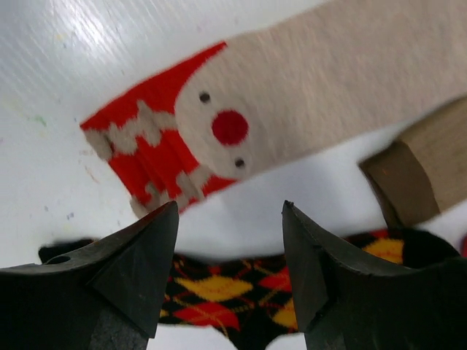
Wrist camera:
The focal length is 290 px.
Q: Sliding the black-orange argyle sock near (233, 288) straight sideways in the image until it meets the beige red-toed sock near (306, 95), which direction would it travel: left or right?
a: right
b: left
A: a
Q: Does dragging the beige red-toed sock near (306, 95) leftward take it away from the middle of the image?
a: no
b: yes
A: a
